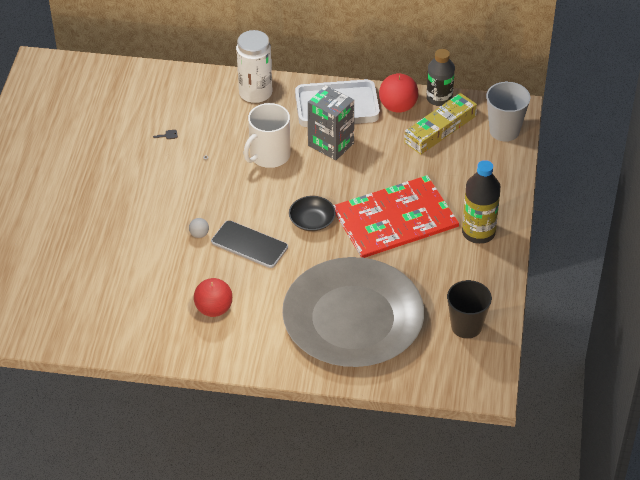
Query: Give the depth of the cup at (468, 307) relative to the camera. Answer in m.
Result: About 3.10 m
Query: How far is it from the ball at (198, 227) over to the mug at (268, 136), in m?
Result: About 0.25 m
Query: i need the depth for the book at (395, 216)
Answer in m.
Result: About 3.28 m
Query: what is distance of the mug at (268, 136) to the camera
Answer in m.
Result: About 3.32 m
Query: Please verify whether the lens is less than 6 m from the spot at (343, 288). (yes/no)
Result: Yes
